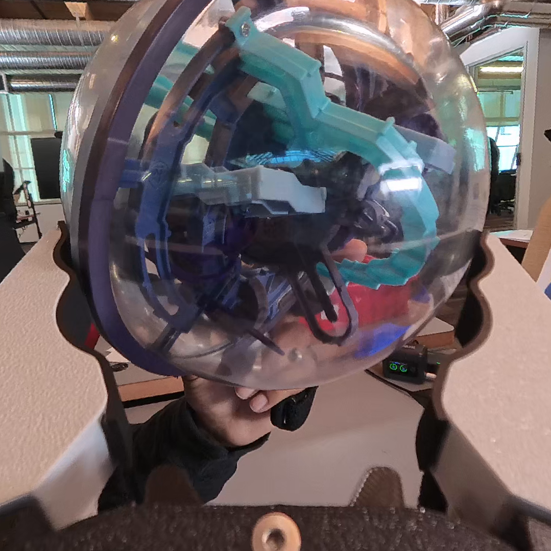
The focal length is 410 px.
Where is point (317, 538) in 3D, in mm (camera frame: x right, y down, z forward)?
(5, 32, 52)

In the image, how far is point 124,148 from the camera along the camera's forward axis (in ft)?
0.315

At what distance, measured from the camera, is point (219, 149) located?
4.05 inches

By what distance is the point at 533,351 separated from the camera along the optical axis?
0.081 m

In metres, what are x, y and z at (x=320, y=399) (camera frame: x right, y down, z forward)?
(0.080, 0.214, 0.732)

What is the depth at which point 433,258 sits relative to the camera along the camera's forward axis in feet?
0.401

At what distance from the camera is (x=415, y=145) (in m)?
0.113

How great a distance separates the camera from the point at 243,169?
0.342ft

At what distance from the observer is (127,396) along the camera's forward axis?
732mm

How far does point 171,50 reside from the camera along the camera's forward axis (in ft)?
0.309

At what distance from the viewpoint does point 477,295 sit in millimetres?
96
